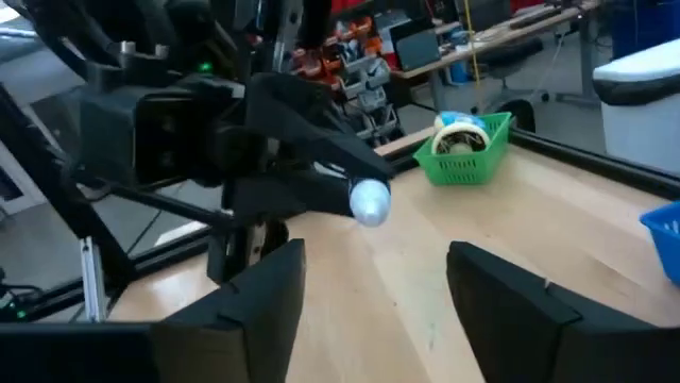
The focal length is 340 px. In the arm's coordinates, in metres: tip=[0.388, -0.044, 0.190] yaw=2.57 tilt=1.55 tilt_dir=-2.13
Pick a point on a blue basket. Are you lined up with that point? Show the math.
Blue basket: pixel (660, 219)
Going straight down, the gripper lands: below the picture
Offset right in the picture ≈ 0.201 m
Offset up in the picture ≈ 0.144 m
Picture right, in the arm's axes = (cos(yaw), sin(yaw)) = (cos(2.57), sin(2.57)) = (-0.841, 0.541)
Picture up, in the arm's axes = (-sin(yaw), cos(yaw)) = (-0.541, -0.841)
Move = offset right * picture right + offset up * picture up = 0.201 * (-0.841, 0.541) + 0.144 * (-0.541, -0.841) = (-0.247, -0.012) m
Goal = tip + move = (0.388, -0.044) + (-0.247, -0.012) = (0.141, -0.056) m
Distance to move = sqrt((-0.247)^2 + (-0.012)^2) = 0.247 m
Lined up (within 0.02 m)? 0.247 >= 0.02, so no
